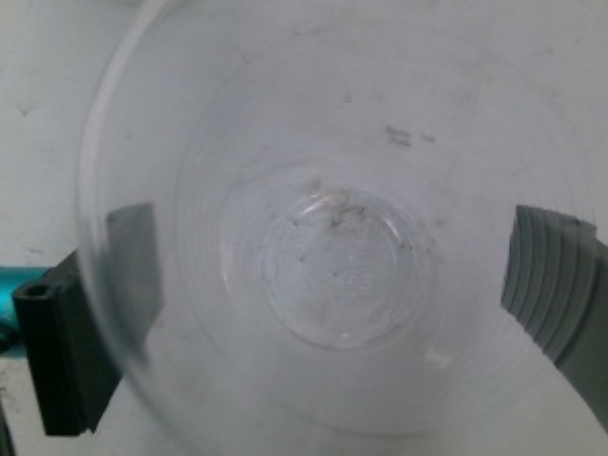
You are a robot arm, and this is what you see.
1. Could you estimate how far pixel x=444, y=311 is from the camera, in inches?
The depth is 5 inches.
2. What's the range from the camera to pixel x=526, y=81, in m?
Roughly 0.15 meters from the viewpoint.
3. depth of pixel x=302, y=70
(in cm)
Close to 15 centimeters.
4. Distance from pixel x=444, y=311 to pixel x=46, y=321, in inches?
About 4 inches, straight-line.
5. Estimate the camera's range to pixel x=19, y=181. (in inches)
Depth: 6 inches.
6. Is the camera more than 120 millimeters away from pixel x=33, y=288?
no
